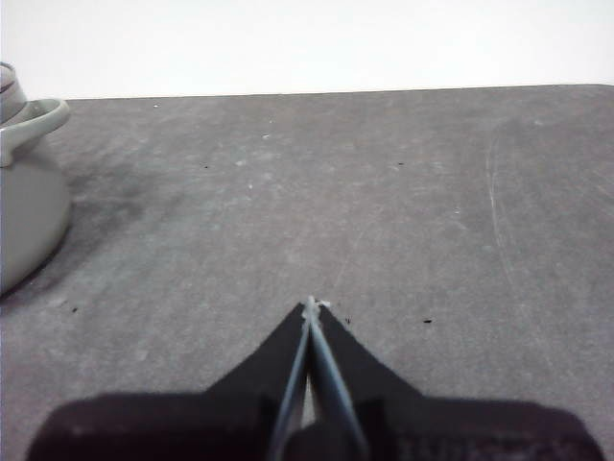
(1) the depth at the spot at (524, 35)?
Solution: 25.8 in
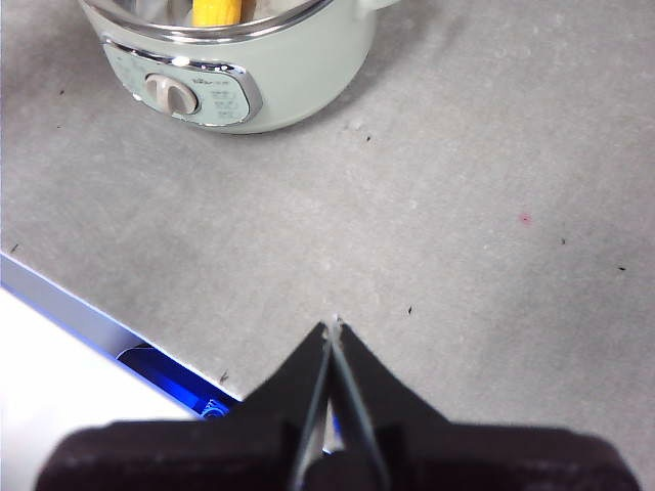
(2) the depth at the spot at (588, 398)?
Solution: 14.5 in
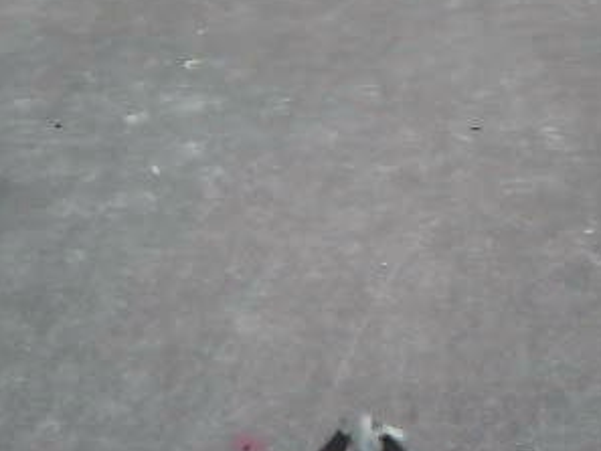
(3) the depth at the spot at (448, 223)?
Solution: 16.0 in
